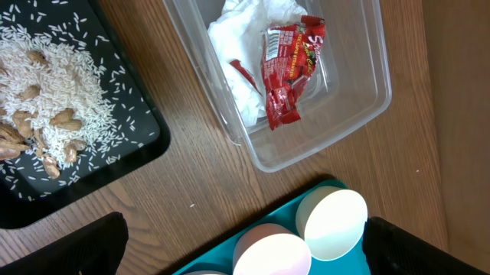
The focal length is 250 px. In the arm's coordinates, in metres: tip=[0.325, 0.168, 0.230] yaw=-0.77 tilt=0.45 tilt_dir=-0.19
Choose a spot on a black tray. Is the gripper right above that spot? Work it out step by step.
Black tray: pixel (47, 195)
Where the gripper would land: (174, 126)
Error right in the image ≈ -0.143 m
Error up in the image ≈ -0.070 m
Image right, in the arm's axes = (cos(yaw), sin(yaw)) = (cos(-0.77), sin(-0.77)) = (0.718, -0.696)
Image up, in the arm's axes = (-sin(yaw), cos(yaw)) = (0.696, 0.718)
Move = error right · image right + error up · image up = -0.143 · (0.718, -0.696) + (-0.070) · (0.696, 0.718) = (-0.151, 0.049) m
Goal = tip + move = (0.325, 0.168) + (-0.151, 0.049) = (0.174, 0.217) m
Distance to move = √((-0.151)² + 0.049²) = 0.159 m
Lined up (within 0.02 m)? 0.159 ≥ 0.02, so no
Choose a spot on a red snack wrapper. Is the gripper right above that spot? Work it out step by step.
Red snack wrapper: pixel (295, 40)
Where the gripper would land: (174, 126)
Error right in the image ≈ 0.124 m
Error up in the image ≈ 0.099 m
Image right, in the arm's axes = (cos(yaw), sin(yaw)) = (cos(-0.77), sin(-0.77)) = (0.718, -0.696)
Image up, in the arm's axes = (-sin(yaw), cos(yaw)) = (0.696, 0.718)
Move = error right · image right + error up · image up = 0.124 · (0.718, -0.696) + 0.099 · (0.696, 0.718) = (0.158, -0.015) m
Goal = tip + move = (0.325, 0.168) + (0.158, -0.015) = (0.483, 0.153) m
Distance to move = √(0.158² + (-0.015)²) = 0.159 m
Lined up (within 0.02 m)? 0.159 ≥ 0.02, so no
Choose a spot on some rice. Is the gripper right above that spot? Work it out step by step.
Rice: pixel (72, 91)
Where the gripper would land: (174, 126)
Error right in the image ≈ -0.102 m
Error up in the image ≈ 0.045 m
Image right, in the arm's axes = (cos(yaw), sin(yaw)) = (cos(-0.77), sin(-0.77)) = (0.718, -0.696)
Image up, in the arm's axes = (-sin(yaw), cos(yaw)) = (0.696, 0.718)
Move = error right · image right + error up · image up = -0.102 · (0.718, -0.696) + 0.045 · (0.696, 0.718) = (-0.042, 0.103) m
Goal = tip + move = (0.325, 0.168) + (-0.042, 0.103) = (0.283, 0.271) m
Distance to move = √((-0.042)² + 0.103²) = 0.111 m
Lined up (within 0.02 m)? 0.111 ≥ 0.02, so no
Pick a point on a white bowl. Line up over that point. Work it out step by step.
White bowl: pixel (332, 209)
Where the gripper would land: (174, 126)
Error right in the image ≈ 0.216 m
Error up in the image ≈ -0.129 m
Image right, in the arm's axes = (cos(yaw), sin(yaw)) = (cos(-0.77), sin(-0.77)) = (0.718, -0.696)
Image up, in the arm's axes = (-sin(yaw), cos(yaw)) = (0.696, 0.718)
Move = error right · image right + error up · image up = 0.216 · (0.718, -0.696) + (-0.129) · (0.696, 0.718) = (0.065, -0.243) m
Goal = tip + move = (0.325, 0.168) + (0.065, -0.243) = (0.390, -0.075) m
Distance to move = √(0.065² + (-0.243)²) = 0.252 m
Lined up before moving (within 0.02 m)? 0.252 ≥ 0.02, so no
